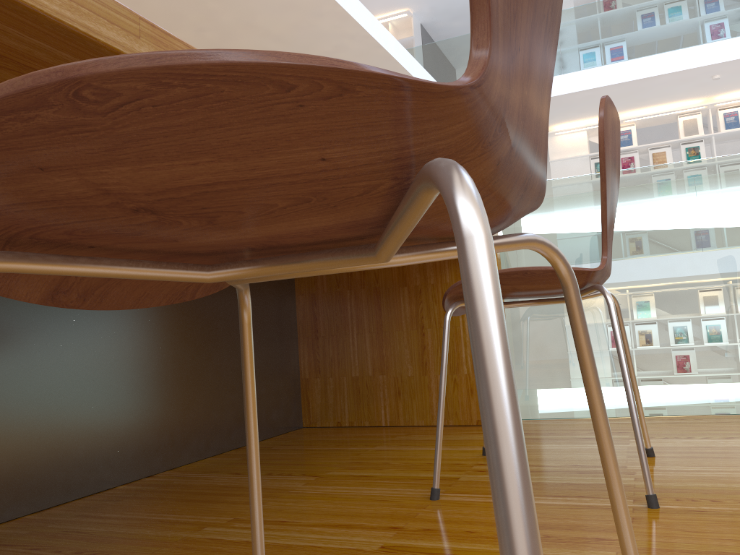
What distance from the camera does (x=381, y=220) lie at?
0.34m

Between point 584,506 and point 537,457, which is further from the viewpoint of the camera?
point 537,457

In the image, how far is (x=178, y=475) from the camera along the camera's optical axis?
1525 millimetres

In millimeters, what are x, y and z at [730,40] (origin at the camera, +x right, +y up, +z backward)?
(3533, 2316, -6272)

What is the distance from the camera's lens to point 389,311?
83.9 inches

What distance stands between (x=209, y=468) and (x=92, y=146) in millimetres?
1466

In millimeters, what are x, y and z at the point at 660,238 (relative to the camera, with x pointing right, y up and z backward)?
(889, 121, -1965)

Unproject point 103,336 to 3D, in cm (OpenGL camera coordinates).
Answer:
(-60, -13, -145)

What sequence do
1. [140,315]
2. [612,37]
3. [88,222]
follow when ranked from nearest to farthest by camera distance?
[88,222]
[140,315]
[612,37]

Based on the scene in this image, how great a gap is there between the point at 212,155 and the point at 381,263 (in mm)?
166

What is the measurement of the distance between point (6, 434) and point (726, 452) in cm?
146

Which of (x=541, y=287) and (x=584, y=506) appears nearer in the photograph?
(x=584, y=506)

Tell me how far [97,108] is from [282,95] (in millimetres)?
71

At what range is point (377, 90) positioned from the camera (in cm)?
23

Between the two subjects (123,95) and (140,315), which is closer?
(123,95)

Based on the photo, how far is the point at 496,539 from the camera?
0.91 m

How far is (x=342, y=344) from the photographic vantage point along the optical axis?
2189 mm

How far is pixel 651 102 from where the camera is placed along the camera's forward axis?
7.31 metres

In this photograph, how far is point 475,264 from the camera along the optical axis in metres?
0.20

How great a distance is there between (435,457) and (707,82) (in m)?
7.06

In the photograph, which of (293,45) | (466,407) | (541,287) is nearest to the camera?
(541,287)

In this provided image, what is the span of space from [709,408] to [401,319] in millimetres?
957

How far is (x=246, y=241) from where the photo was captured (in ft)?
1.22
